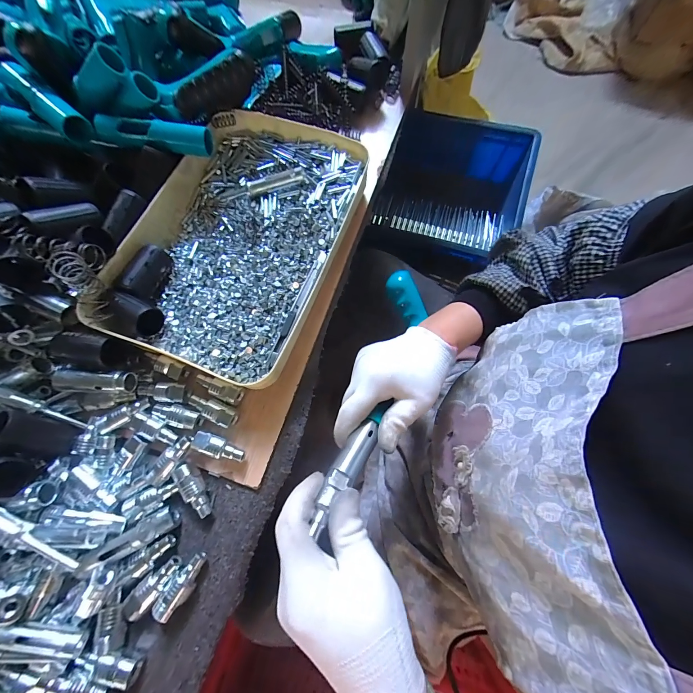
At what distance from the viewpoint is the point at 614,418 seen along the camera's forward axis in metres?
0.177

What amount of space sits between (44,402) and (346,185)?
408mm

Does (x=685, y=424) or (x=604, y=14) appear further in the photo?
(x=604, y=14)

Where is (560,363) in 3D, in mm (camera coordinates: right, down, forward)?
(151, 12, 212)

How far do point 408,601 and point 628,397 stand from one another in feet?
1.219

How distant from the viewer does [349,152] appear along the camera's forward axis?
1.241 ft

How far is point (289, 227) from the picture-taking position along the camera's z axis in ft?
1.163

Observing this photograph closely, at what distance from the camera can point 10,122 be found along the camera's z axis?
0.330 meters

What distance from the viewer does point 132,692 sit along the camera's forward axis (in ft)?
0.825

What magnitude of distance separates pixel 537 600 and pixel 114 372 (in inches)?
15.30

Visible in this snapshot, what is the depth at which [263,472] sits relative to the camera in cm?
30.0

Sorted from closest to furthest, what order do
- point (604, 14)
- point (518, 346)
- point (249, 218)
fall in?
point (518, 346) < point (249, 218) < point (604, 14)

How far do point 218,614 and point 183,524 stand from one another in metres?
0.084

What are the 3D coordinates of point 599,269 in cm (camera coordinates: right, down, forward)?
(22.6, -6.9, 26.7)

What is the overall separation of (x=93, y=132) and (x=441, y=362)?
1.505 feet

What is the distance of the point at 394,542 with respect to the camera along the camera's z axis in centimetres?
40.2

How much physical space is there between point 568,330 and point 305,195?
310 mm

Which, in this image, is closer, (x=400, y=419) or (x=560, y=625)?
(x=560, y=625)

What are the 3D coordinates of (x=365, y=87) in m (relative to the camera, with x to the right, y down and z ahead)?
(0.027, -0.367, 0.425)

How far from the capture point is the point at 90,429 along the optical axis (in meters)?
0.305

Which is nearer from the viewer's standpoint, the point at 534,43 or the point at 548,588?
the point at 548,588

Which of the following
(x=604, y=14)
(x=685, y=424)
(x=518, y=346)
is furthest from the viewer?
(x=604, y=14)

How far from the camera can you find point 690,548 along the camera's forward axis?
134mm
